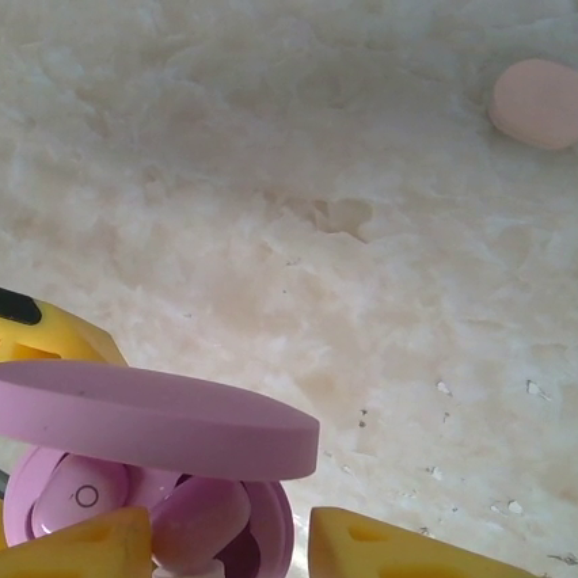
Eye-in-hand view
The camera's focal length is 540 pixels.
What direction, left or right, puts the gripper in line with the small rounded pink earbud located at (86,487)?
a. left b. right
a
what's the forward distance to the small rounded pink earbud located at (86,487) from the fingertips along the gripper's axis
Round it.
1 cm
